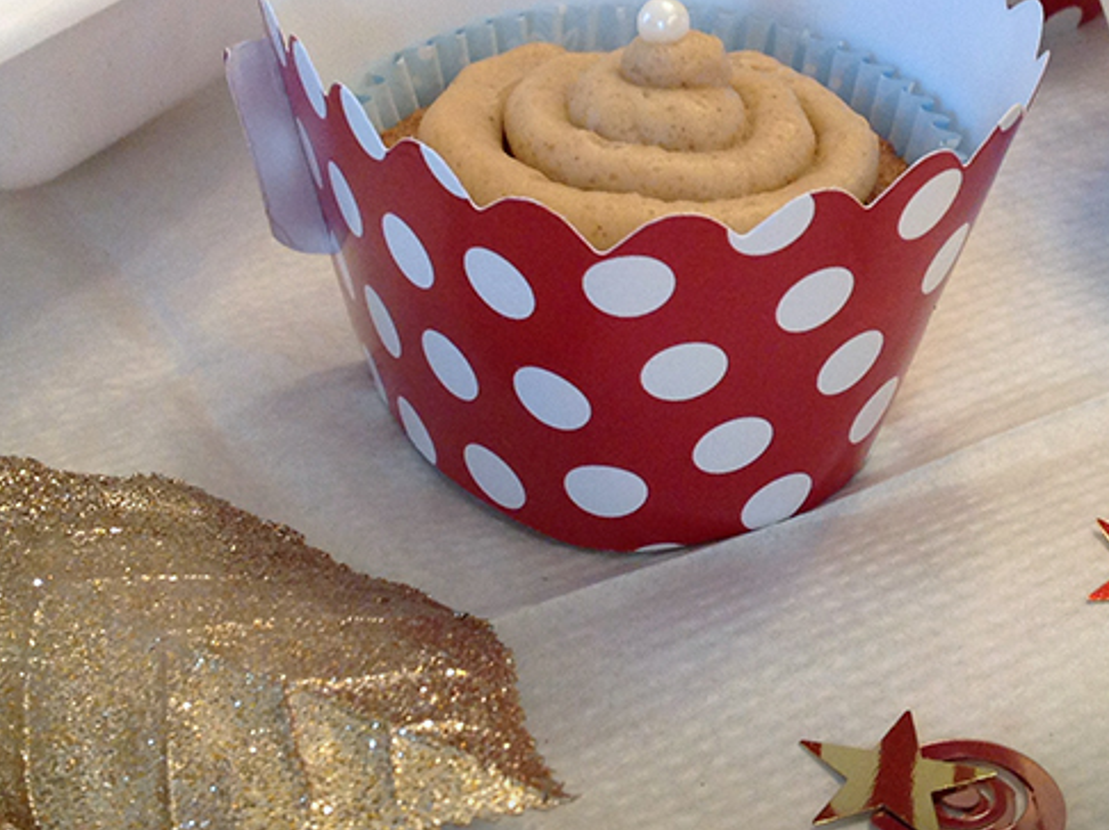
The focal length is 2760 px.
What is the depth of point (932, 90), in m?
0.35
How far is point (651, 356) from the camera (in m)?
0.30
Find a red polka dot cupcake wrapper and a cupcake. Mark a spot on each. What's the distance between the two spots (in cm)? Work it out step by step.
Red polka dot cupcake wrapper: at (656, 313), depth ≈ 29.9 cm
Cupcake: at (667, 290), depth ≈ 29.7 cm
Offset across the image ≈ 0.3 cm
Depth offset = 29.9 - 29.7 = 0.2 cm
Distance = √(offset across the image² + depth offset²) = √(0.3² + 0.2²) = 0.4 cm
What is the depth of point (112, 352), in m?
0.35
